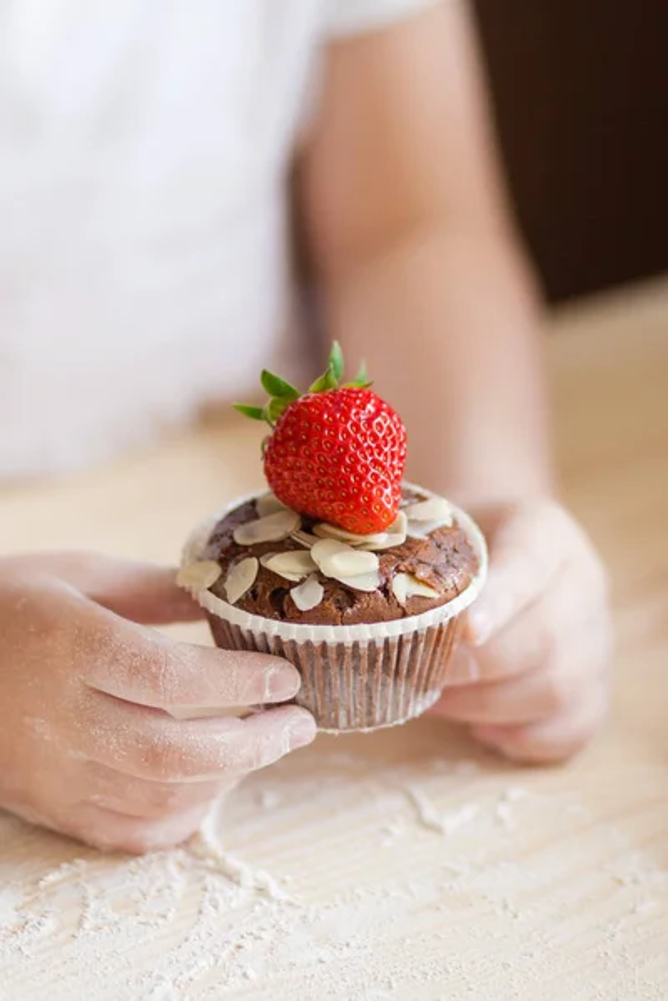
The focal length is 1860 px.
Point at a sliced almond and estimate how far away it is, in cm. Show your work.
Position in the image: (344, 534)
Edge pixels: (314, 529), (381, 539)
Size in pixels = √((381 − 314)² + (539 − 529)²) = 68 px
Physical size ≈ 1.6 cm
Depth = focal length × physical size / size in pixels = 1860 × 1.6 / 68 = 43.8 cm
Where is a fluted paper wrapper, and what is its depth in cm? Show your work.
Position in the image: (353, 651)
Edge pixels: (212, 628), (446, 664)
Size in pixels = √((446 − 212)² + (664 − 628)²) = 237 px
Physical size ≈ 5.6 cm
Depth = focal length × physical size / size in pixels = 1860 × 5.6 / 237 = 43.9 cm
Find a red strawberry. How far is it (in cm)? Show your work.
Position in the image: (334, 451)
Edge pixels: (268, 372), (386, 528)
Size in pixels = √((386 − 268)² + (528 − 372)²) = 196 px
Physical size ≈ 4.4 cm
Depth = focal length × physical size / size in pixels = 1860 × 4.4 / 196 = 41.8 cm
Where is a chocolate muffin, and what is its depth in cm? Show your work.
Position in the image: (339, 558)
Edge pixels: (279, 377), (379, 724)
Size in pixels = √((379 − 279)² + (724 − 377)²) = 361 px
Physical size ≈ 8.4 cm
Depth = focal length × physical size / size in pixels = 1860 × 8.4 / 361 = 43.3 cm
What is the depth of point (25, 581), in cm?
45.6
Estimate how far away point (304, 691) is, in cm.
44.7
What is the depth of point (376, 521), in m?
0.425
